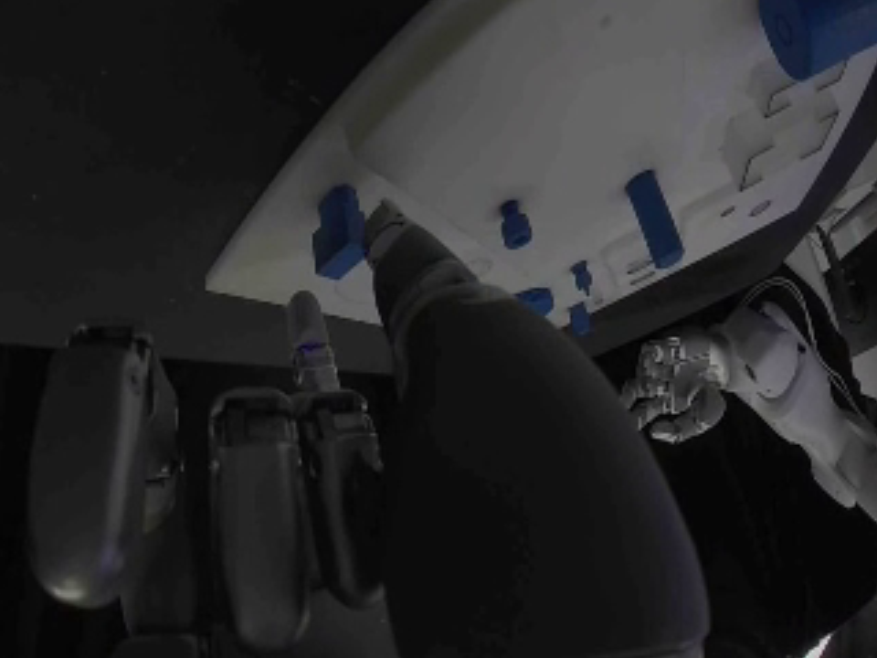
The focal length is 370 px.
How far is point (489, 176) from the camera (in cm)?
13.8
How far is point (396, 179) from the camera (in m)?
0.13
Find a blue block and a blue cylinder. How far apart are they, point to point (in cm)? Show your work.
Blue block: pixel (338, 248), depth ≈ 13.7 cm
Blue cylinder: pixel (648, 201), depth ≈ 14.7 cm
Gap in the image plane ≈ 14.4 cm
Depth gap = 14.7 - 13.7 = 1.0 cm
Distance = √(gap in the image plane² + depth gap²) = √(14.4² + 1.0²) = 14.4 cm
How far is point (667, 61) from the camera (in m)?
0.10
